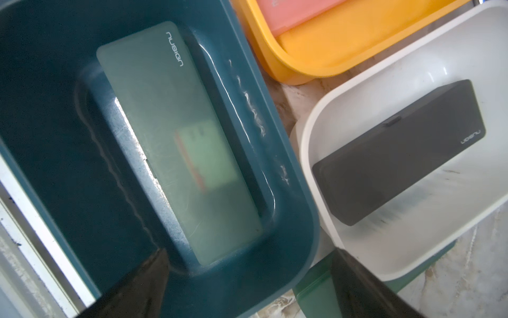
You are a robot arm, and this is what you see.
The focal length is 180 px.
To bring the black case @ <398, 151> to the horizontal middle of the image, push it to the left.
Best lateral move for the gripper to clear the teal tub @ <275, 275>: left.
Vertical direction in the photo, the green case @ <178, 137> to the teal tub @ <275, 275>: down.
The correct sideways move for the gripper to line up with the green case @ <178, 137> is to the left.
In this shot, the vertical image direction of the black case @ <398, 151> with respect to the teal tub @ <275, 275> is up.
